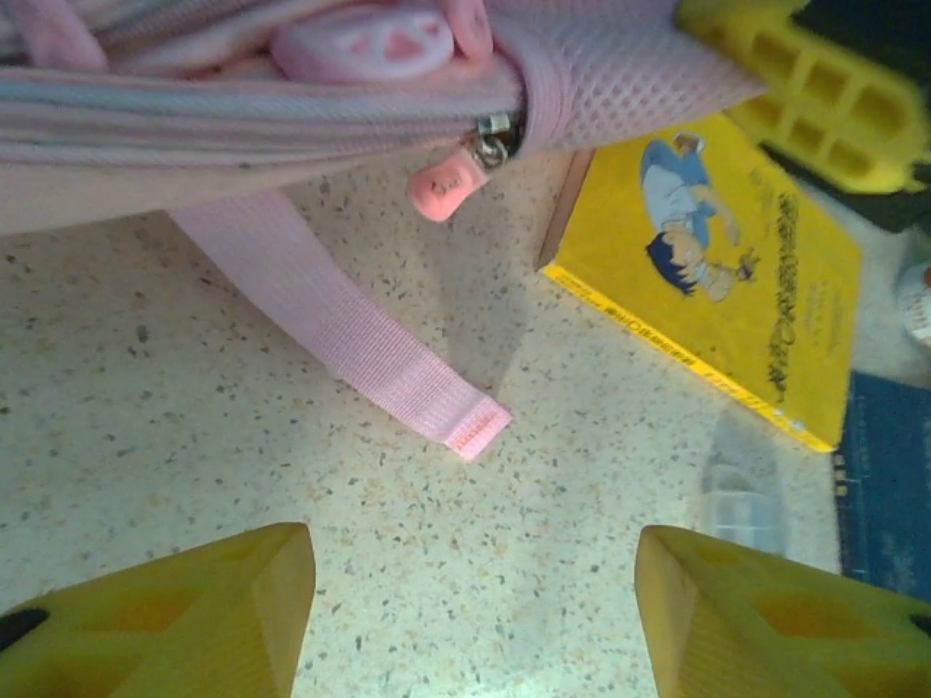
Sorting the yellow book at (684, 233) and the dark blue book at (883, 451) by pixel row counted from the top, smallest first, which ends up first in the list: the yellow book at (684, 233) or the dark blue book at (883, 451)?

the yellow book

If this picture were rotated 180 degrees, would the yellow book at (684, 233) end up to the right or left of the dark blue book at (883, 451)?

right

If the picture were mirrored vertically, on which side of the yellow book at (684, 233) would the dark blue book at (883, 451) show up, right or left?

right

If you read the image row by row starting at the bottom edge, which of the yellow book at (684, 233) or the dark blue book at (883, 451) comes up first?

the dark blue book

